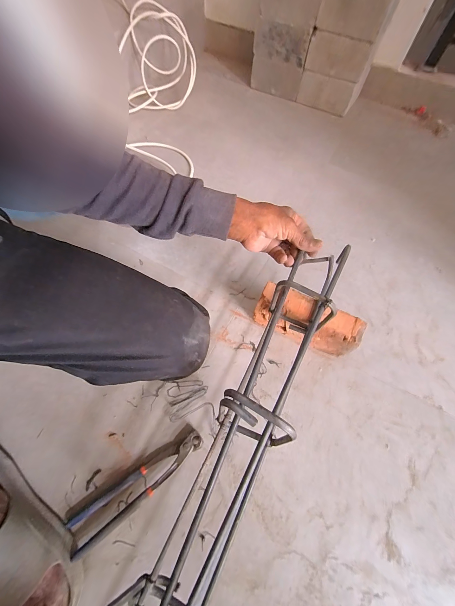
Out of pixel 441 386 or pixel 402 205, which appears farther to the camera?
pixel 402 205

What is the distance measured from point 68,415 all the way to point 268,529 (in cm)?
37.7

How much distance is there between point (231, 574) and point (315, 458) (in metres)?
0.200

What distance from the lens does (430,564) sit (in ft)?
1.165

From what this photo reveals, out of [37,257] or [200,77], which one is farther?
[200,77]

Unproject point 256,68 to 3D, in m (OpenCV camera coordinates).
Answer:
(0.108, -0.881, 0.909)

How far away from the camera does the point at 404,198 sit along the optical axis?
2.289ft

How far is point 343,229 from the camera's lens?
0.657 m

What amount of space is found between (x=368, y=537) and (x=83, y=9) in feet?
5.410

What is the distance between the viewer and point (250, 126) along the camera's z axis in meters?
0.860

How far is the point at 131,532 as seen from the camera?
363 mm

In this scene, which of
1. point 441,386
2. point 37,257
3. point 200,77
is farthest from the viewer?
point 200,77

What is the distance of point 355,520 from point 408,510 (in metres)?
0.088

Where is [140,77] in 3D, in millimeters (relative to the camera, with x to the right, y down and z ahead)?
(-318, -823, 881)

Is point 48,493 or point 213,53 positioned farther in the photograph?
point 213,53

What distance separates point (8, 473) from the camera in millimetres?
372

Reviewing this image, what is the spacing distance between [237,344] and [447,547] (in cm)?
44.1

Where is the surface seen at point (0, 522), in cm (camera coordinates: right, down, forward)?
(-29.5, 28.6, 31.5)

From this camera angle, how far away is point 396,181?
0.727 metres

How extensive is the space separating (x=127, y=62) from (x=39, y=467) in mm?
1254

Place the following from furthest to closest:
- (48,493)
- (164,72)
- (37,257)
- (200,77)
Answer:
(200,77), (164,72), (48,493), (37,257)

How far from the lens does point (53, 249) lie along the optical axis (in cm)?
31.0

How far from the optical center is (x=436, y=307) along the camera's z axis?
55.4 cm
